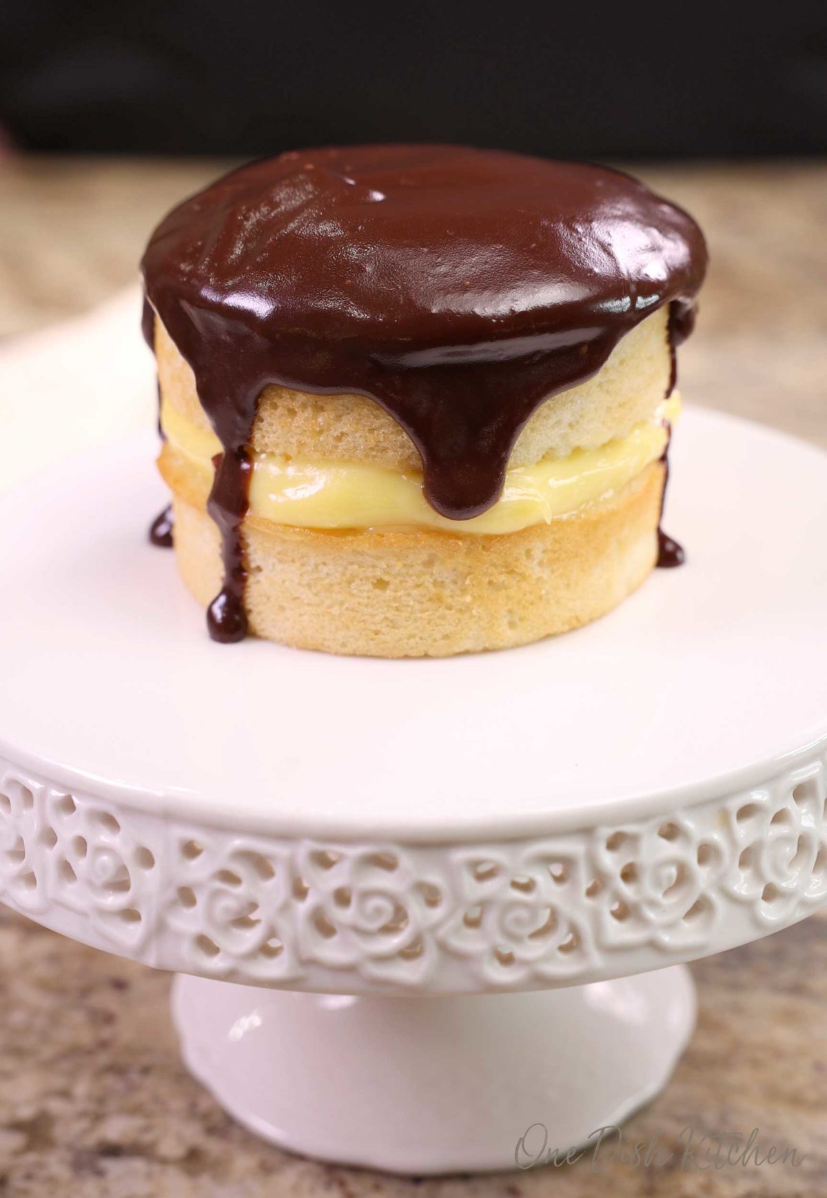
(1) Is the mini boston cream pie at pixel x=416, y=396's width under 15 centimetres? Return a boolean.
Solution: True
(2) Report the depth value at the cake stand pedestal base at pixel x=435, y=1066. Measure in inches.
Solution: 17.7 inches.
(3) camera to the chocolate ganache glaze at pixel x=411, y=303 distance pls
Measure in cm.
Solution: 37.0 centimetres.
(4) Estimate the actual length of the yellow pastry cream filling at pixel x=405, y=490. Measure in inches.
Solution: 3.6 inches.
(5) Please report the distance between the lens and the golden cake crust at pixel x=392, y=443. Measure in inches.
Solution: 15.3 inches.
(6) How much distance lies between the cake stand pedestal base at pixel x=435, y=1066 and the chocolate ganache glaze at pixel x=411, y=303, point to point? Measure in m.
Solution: 0.169 metres.
